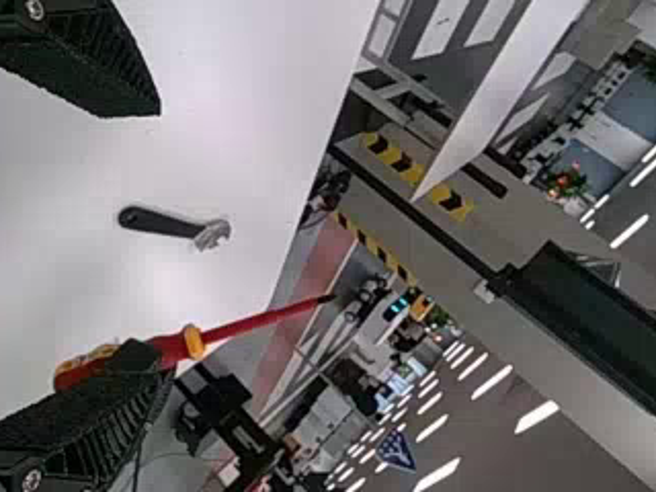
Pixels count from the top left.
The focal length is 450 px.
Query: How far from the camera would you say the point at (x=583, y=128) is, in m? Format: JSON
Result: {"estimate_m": 11.587}
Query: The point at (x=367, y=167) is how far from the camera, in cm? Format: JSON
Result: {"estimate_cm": 281.4}
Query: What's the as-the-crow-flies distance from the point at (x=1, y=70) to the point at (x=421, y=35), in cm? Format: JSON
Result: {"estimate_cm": 249.6}
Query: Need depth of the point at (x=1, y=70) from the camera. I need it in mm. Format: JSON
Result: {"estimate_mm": 266}
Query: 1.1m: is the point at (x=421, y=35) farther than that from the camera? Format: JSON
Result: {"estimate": true}
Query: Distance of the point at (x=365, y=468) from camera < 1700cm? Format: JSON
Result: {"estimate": true}
